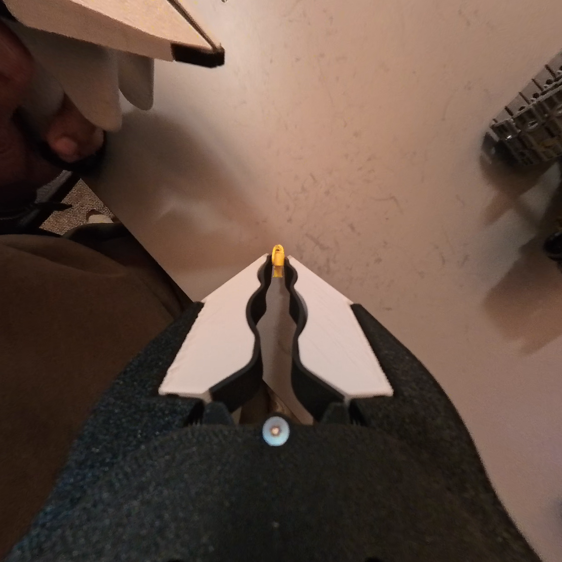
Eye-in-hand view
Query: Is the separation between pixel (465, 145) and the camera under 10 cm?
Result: No.
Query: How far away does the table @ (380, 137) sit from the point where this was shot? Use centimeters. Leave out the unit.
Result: 18
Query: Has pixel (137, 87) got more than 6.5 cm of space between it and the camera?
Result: Yes.
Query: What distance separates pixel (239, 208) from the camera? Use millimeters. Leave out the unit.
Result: 191
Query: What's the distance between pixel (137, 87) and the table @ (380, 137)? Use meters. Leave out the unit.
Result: 0.16
